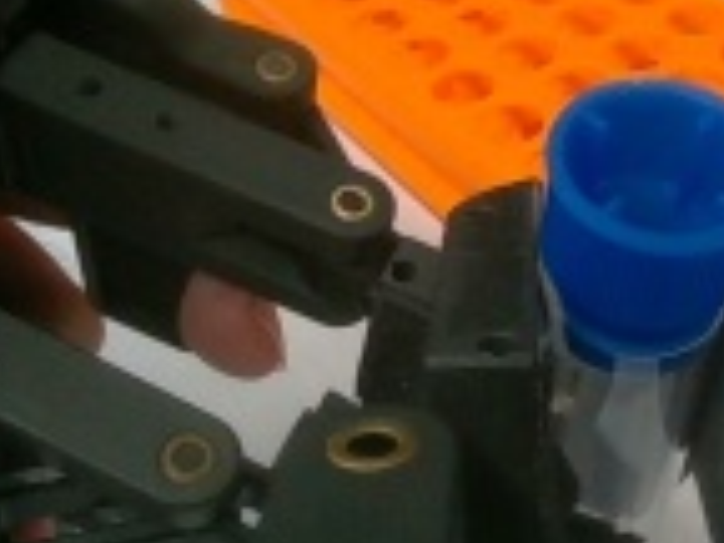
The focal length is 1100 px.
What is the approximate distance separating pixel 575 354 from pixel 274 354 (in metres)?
0.079

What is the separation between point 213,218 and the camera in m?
0.136

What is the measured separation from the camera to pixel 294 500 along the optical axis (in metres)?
0.067

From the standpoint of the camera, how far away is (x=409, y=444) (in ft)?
0.233

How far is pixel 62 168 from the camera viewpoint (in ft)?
0.458

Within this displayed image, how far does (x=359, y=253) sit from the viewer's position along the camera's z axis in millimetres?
130

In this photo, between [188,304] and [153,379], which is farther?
[153,379]

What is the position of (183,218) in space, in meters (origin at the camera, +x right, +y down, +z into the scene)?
(-0.021, -0.007, 0.138)

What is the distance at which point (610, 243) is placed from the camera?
78mm

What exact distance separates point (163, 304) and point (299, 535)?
0.338 ft

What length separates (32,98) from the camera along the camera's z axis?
0.132m

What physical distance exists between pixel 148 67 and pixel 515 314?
0.262 ft

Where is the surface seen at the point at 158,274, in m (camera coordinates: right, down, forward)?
(-0.028, 0.000, 0.158)

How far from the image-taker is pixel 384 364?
0.132 metres

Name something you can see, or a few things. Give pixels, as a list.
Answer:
- blue cap [661, 208]

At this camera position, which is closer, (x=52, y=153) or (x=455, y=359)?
(x=455, y=359)

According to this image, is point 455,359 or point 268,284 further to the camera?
point 268,284

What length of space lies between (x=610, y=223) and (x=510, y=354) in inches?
0.48
